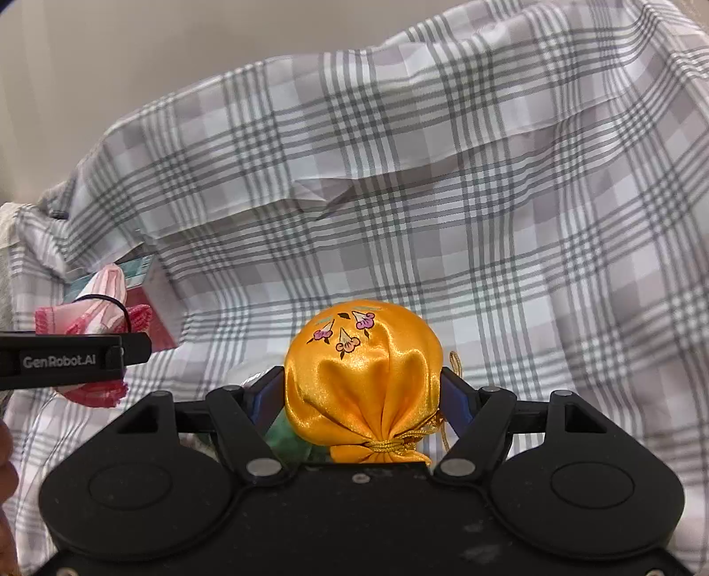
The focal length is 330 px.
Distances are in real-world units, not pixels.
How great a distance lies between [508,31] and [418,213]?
184 millimetres

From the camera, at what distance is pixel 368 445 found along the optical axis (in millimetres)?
108

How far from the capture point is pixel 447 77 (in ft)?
0.686

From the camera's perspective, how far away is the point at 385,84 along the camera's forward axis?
21.9 centimetres

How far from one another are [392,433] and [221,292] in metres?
0.314

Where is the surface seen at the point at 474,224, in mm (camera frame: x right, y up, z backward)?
(98, 58, -278)

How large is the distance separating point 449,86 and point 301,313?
265 millimetres

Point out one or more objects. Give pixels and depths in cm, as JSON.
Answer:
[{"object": "round orange satin pouch", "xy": [361, 368], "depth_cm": 11.5}, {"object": "cloth", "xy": [100, 310], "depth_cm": 14.4}]

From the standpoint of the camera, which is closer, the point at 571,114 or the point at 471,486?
the point at 471,486

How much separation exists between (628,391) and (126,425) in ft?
0.964

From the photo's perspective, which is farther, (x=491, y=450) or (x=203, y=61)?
(x=203, y=61)

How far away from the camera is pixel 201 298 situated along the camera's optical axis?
1.212ft

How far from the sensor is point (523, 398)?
0.259 m

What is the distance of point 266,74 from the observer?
0.239 m

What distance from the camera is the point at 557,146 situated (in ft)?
0.774

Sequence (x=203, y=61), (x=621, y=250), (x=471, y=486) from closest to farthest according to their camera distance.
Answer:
(x=471, y=486) < (x=621, y=250) < (x=203, y=61)

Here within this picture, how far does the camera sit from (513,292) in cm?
29.6

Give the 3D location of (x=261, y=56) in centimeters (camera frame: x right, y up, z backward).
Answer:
(-10.0, 22.9, -25.5)
